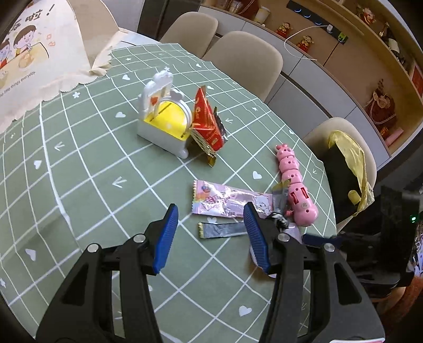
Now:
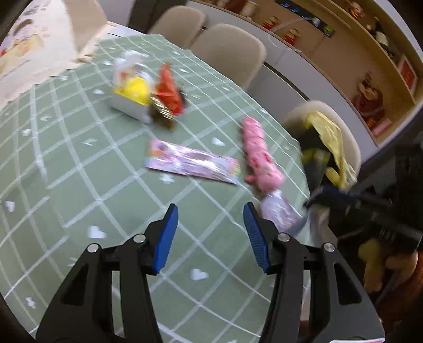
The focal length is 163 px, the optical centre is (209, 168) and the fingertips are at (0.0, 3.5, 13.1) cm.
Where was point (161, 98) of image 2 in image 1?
[202, 132]
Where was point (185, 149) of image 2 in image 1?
[228, 189]
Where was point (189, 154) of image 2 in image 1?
[234, 195]
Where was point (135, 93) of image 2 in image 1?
[167, 122]
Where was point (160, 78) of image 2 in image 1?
[195, 105]
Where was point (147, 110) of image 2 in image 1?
[184, 145]
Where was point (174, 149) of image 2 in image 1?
[218, 189]
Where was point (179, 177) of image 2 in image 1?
[223, 220]
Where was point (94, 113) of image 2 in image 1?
[117, 143]
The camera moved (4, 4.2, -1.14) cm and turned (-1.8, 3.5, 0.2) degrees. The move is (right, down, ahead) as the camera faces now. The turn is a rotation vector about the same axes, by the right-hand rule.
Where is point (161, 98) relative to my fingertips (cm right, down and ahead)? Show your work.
Match in image 1: (202, 132)
Lens distortion: too large to triangulate
Estimated depth ≈ 17.8 cm
Right of the camera ≈ -5.8 cm
Down from the camera ≈ -8.5 cm
From the fingertips = (right, down, depth) − fingertips = (-5.8, -8.5, 17.8) − (0.0, 3.5, 13.1) = (-5.8, -12.0, 4.7) cm
Between the fingers? no
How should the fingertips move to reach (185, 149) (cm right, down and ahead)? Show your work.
Match in image 1: (228, 189)
Lens distortion: small
Corrected for the turn = (228, 189) rotated by (1.8, -3.5, -0.2) degrees = (218, 184)
Parallax in y = 184 − 149 = 35 px
Pixels from centre = 184 − 168 = 16 px
Depth = (focal length × move down − pixels from centre × move ahead) ÷ parallax = (163 × 4.2 − 16 × (-1.14)) ÷ 35 = (684.6 − (-18.24)) ÷ 35 = 702.84 ÷ 35 = 20.1 cm
Right of the camera = (x − centre x) × depth ÷ focal length = (185 − 209) × 20.1 ÷ 163 = -3.0 cm
Down from the camera = (y − centre y) × depth ÷ focal length = (149 − 168) × 20.1 ÷ 163 = -2.3 cm
From the fingertips = (right, down, depth) − fingertips = (-3.0, -2.3, 20.1) − (0.0, 3.5, 13.1) = (-3.0, -5.8, 7.0) cm
Between the fingers? no
